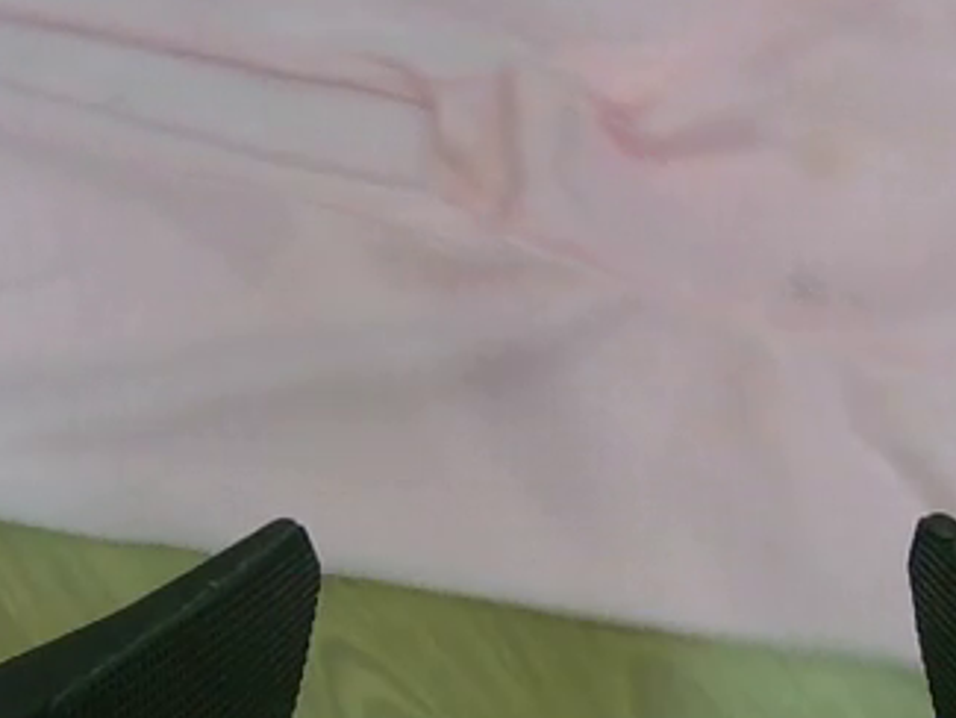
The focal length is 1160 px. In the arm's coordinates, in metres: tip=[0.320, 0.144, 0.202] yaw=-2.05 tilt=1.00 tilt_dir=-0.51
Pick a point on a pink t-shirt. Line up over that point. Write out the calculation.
Pink t-shirt: at (439, 272)
Where the gripper would land: (595, 543)
Gap right in the image ≈ -0.045 m
Gap up in the image ≈ 0.078 m
Image right, in the arm's axes = (cos(yaw), sin(yaw)) = (cos(-2.05), sin(-2.05)) = (-0.461, -0.887)
Image up, in the arm's axes = (-sin(yaw), cos(yaw)) = (0.887, -0.461)
Move = gap right × image right + gap up × image up = -0.045 × (-0.461, -0.887) + 0.078 × (0.887, -0.461) = (0.090, 0.004) m
Goal = tip + move = (0.320, 0.144) + (0.090, 0.004) = (0.410, 0.148) m
Distance to move = √(0.090² + 0.004²) = 0.090 m
Lined up before the move (within 0.02 m)? 0.090 ≥ 0.02, so no
